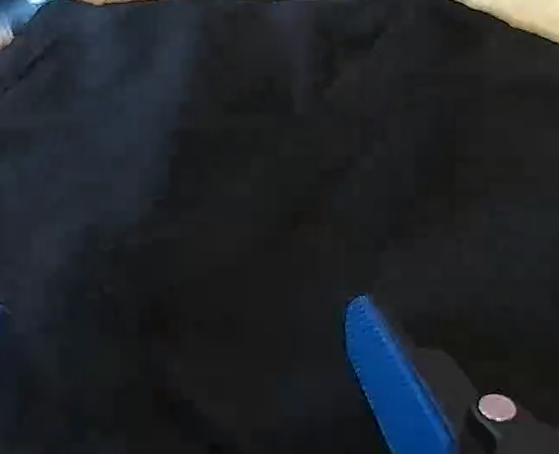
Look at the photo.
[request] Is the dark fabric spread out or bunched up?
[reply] Spread out
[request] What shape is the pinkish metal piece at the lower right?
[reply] Round, like a disc
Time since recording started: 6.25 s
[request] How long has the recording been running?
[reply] 6.25 s
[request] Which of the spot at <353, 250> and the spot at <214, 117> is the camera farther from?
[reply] spot at <214, 117>
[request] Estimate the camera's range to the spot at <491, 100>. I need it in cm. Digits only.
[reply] 18.2
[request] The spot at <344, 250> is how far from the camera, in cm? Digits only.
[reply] 15.9
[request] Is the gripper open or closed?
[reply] The gripper looks open.
